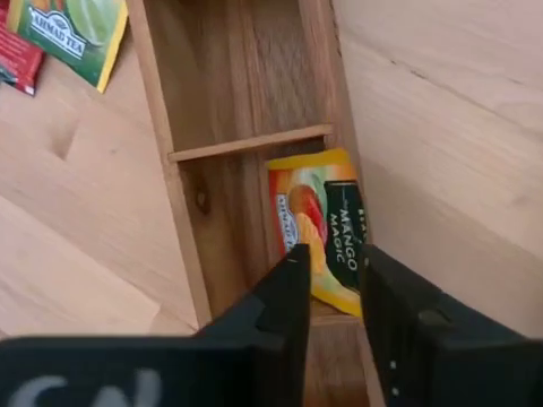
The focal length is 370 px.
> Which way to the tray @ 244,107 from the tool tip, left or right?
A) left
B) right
A
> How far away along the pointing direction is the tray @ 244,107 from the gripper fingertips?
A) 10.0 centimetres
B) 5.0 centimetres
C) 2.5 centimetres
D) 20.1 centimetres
A
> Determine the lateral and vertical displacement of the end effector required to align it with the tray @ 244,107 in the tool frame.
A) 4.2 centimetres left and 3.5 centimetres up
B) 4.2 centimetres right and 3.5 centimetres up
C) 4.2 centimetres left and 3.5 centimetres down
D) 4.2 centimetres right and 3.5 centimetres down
A
